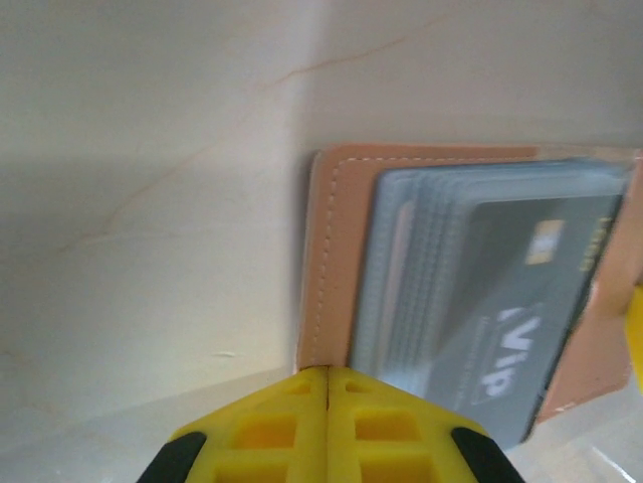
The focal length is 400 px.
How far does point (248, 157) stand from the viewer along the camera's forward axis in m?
0.070

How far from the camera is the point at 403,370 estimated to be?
0.100m

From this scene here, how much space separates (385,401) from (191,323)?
0.040 m

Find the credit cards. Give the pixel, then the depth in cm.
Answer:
(502, 302), 10.4 cm

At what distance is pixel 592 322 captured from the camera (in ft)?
0.472

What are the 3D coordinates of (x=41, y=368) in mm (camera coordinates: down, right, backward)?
(22, -49, -68)

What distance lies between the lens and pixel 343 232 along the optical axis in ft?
0.264

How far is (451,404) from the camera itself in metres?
0.112

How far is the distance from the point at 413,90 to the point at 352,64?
1.5 centimetres

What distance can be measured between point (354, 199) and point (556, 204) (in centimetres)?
5.5

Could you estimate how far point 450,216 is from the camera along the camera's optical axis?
0.281 feet

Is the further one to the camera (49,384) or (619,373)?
(619,373)

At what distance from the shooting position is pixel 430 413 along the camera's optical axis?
0.227 ft

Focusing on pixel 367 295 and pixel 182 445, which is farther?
pixel 367 295

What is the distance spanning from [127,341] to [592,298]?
5.73 inches

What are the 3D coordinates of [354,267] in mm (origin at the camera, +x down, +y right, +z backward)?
(6, 7, -85)

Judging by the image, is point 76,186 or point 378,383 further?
point 378,383

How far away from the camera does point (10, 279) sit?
2.41 inches
